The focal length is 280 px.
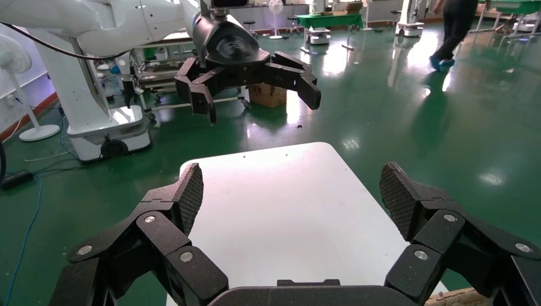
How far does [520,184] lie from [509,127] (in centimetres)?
91.6

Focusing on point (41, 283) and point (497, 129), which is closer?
point (41, 283)

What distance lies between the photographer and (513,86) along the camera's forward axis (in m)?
3.27

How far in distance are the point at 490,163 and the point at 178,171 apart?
2306mm

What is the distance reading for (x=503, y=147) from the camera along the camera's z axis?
2198 mm

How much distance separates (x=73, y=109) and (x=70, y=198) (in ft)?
2.09

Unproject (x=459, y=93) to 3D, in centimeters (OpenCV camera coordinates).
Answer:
(213.2, -71.7, 315.0)

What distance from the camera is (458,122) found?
2.59m

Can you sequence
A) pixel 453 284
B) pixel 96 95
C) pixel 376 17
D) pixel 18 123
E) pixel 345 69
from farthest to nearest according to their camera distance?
pixel 376 17 > pixel 345 69 > pixel 18 123 > pixel 96 95 > pixel 453 284

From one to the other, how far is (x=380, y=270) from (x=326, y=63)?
4.06 meters

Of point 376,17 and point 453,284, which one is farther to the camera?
point 376,17

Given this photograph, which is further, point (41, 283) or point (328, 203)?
point (41, 283)

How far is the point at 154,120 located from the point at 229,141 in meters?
0.91

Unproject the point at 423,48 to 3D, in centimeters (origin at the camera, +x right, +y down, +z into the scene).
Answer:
(266.4, -188.8, 485.1)

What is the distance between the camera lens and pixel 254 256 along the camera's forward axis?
2.144 feet

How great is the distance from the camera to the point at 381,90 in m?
3.30

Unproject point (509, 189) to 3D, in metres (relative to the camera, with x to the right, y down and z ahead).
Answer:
(1.540, 0.219, 1.789)

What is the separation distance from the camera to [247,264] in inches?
25.05

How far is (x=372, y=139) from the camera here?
2.37 m

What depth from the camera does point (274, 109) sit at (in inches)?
114.28

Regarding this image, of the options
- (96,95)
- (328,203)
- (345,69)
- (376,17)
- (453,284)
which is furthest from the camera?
(376,17)

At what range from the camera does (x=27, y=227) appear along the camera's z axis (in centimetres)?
160.6

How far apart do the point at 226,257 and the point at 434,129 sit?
245.2 centimetres
